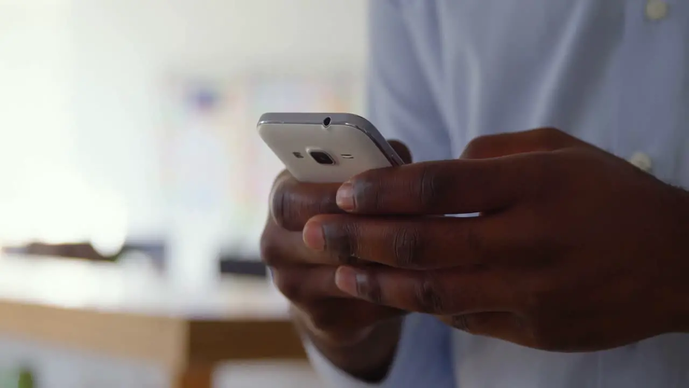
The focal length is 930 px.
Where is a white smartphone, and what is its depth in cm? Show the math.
Position in the image: (325, 145)
Opposite edges: (259, 134), (401, 159)
Size in the image = √((401 - 259)² + (159 - 134)²) = 144 px
True size ≈ 6.9 cm
Depth = focal length · true size / size in the image = 930 · 6.9 / 144 = 44.6 cm
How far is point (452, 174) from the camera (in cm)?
40.1
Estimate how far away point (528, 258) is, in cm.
40.2
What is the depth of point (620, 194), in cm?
40.8
